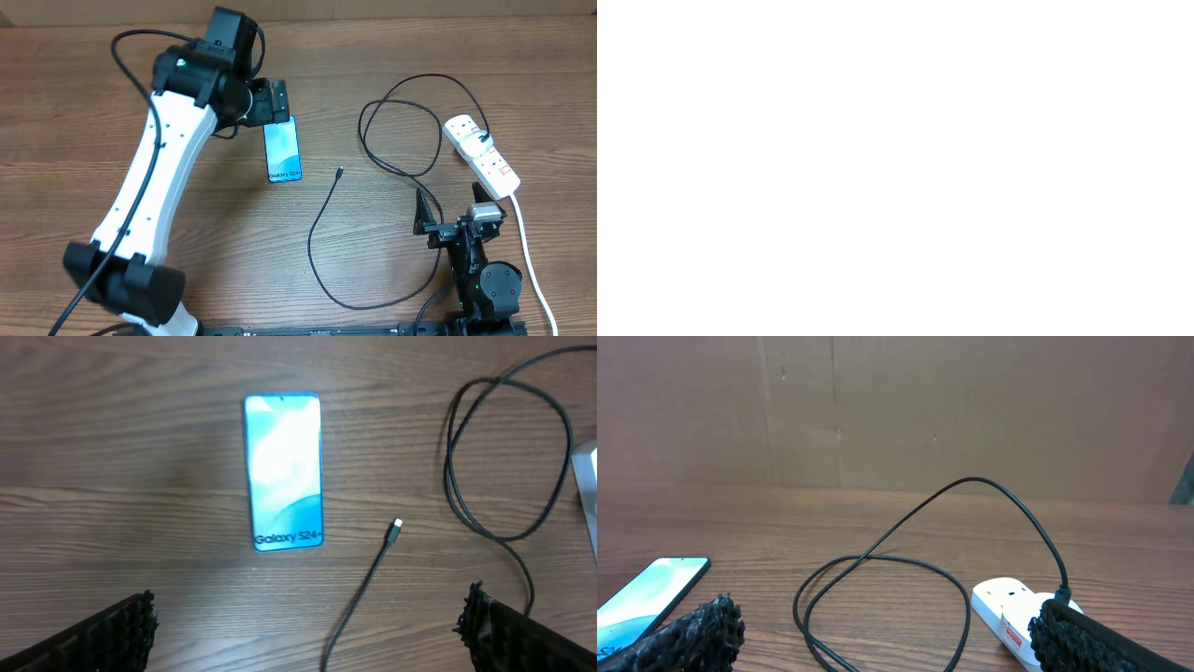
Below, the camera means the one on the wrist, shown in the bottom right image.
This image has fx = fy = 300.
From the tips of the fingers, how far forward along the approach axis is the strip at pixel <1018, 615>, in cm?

Approx. 13.6 cm.

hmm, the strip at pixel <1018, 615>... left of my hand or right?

Right.

